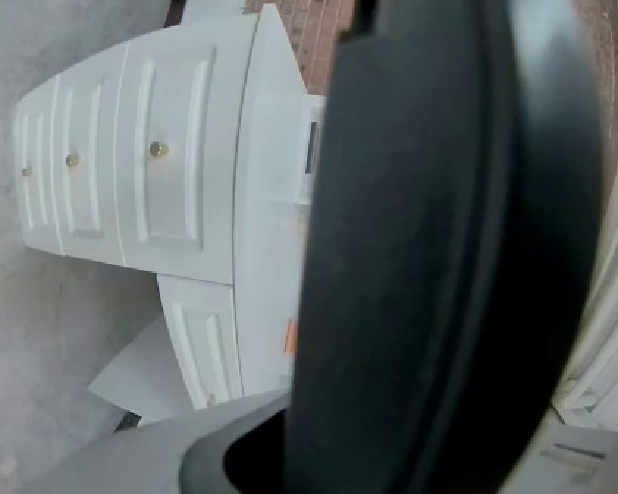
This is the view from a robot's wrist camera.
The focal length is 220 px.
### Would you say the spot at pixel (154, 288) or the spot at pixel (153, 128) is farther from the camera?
the spot at pixel (154, 288)

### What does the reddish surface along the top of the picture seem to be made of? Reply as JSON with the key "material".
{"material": "brick"}

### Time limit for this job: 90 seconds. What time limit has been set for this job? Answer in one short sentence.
The time limit is 90 seconds.

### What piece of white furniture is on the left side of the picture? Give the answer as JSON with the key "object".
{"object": "desk"}

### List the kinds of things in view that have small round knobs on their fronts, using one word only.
Drawers

